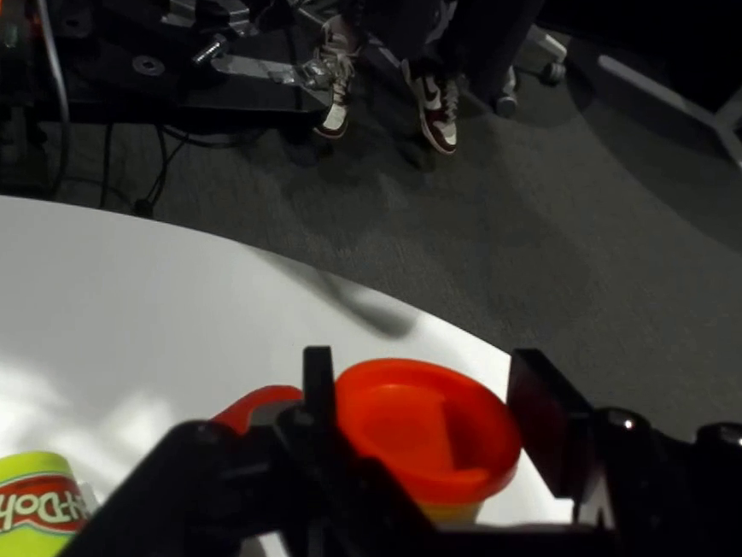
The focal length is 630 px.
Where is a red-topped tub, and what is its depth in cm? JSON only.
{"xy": [423, 429], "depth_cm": 16.3}
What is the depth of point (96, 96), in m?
0.364
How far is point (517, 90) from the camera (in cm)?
212.6
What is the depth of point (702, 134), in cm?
231.8
